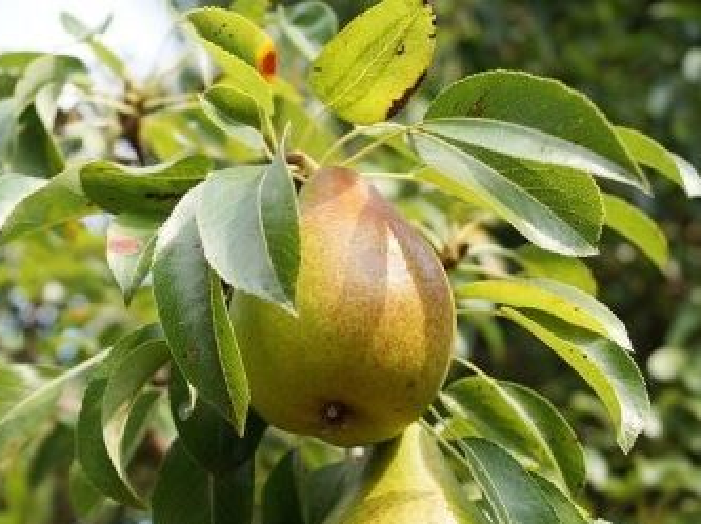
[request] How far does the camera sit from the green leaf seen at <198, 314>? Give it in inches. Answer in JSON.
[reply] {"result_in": 23.3}
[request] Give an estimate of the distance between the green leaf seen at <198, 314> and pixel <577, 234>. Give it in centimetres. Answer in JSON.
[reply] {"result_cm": 12.8}
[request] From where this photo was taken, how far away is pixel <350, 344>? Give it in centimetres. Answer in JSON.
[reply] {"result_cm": 59.9}
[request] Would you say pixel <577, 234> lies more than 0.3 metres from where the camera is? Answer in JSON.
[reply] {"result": true}
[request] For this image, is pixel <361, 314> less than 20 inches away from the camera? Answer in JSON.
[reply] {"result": false}
